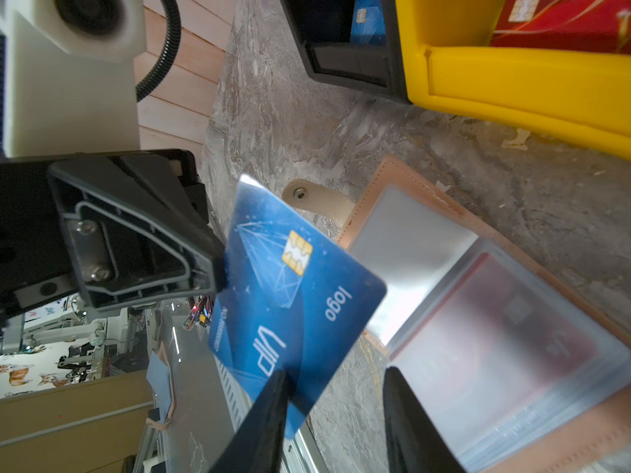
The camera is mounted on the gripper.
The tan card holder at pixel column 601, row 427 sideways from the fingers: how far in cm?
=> right 10.8
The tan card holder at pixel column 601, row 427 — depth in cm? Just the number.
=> 10.8
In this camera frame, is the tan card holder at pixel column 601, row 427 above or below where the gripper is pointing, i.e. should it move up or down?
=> down
